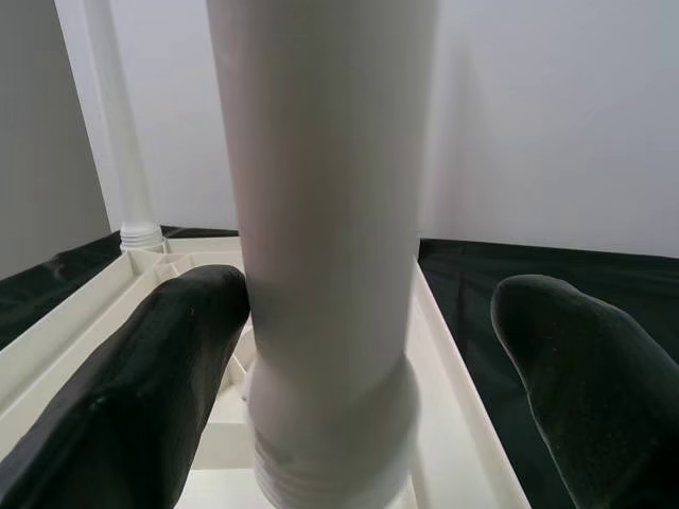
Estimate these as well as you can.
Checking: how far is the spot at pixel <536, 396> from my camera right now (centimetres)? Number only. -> 8.4
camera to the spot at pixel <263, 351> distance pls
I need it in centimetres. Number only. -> 9.0
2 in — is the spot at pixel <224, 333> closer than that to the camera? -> no
